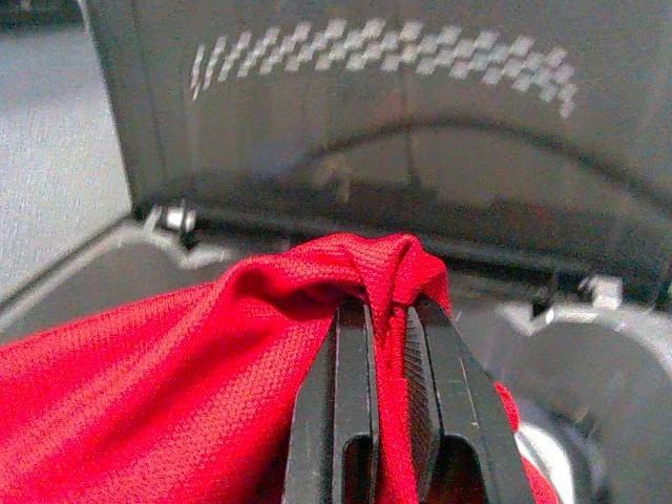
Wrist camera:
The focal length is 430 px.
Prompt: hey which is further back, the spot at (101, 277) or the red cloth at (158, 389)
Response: The spot at (101, 277)

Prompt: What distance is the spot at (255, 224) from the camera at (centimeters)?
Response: Approx. 35.0 cm

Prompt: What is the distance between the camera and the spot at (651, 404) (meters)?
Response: Approx. 0.229 m

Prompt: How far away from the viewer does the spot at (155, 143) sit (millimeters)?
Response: Approx. 344 mm

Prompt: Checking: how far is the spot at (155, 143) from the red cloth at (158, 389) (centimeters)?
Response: Approx. 30.5 cm

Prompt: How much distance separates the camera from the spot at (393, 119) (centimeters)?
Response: Approx. 28.7 cm

